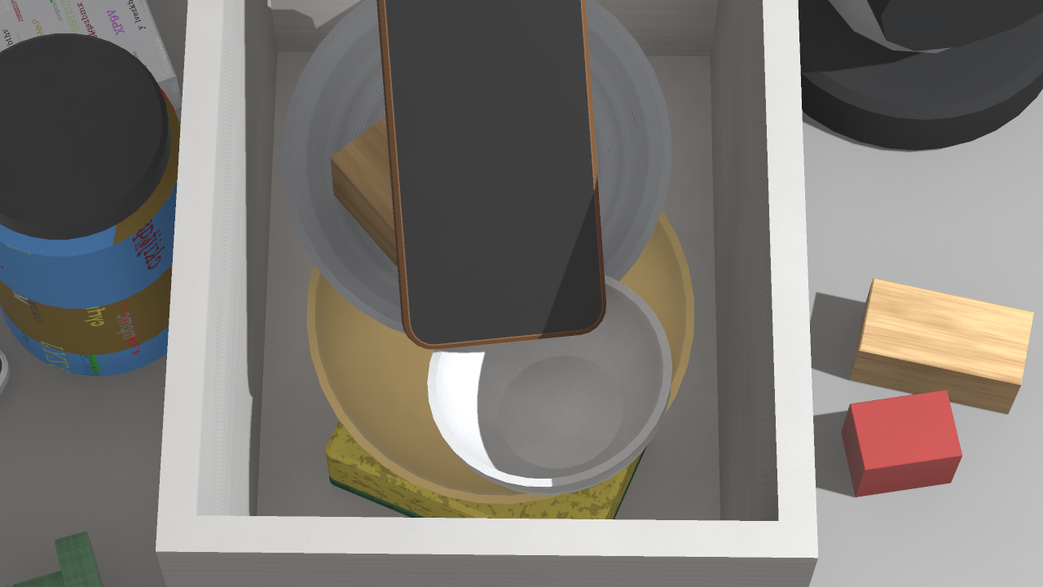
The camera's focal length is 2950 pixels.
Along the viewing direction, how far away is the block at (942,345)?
112.4 cm
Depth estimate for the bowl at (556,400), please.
103.4 cm
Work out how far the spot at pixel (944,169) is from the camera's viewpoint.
118.9 cm
